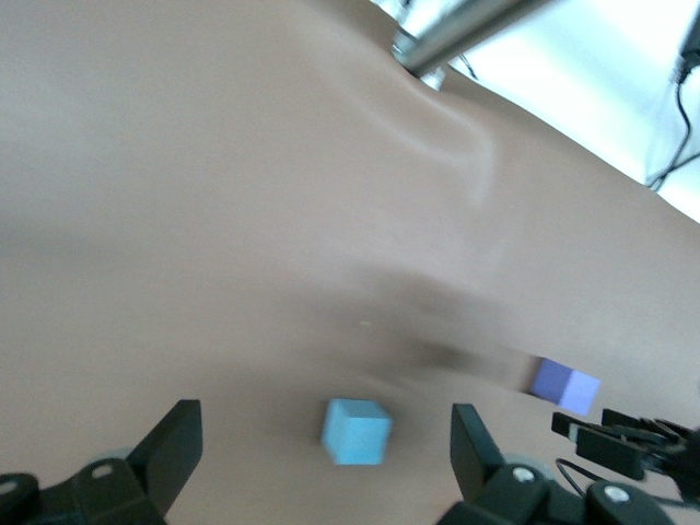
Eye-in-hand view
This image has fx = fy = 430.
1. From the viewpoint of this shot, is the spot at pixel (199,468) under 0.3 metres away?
no
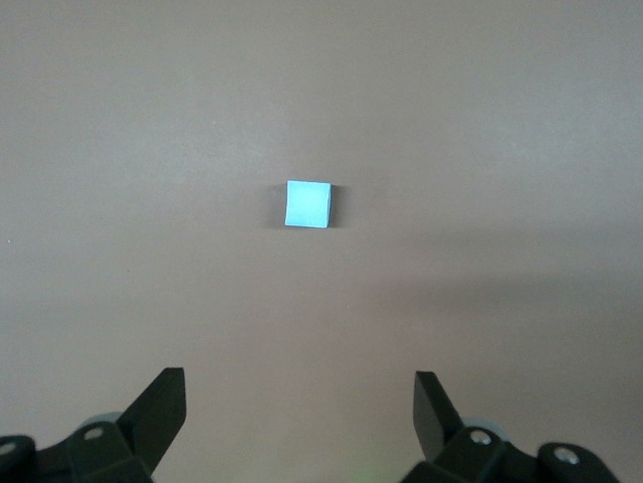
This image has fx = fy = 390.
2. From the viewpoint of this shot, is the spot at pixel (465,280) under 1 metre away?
yes
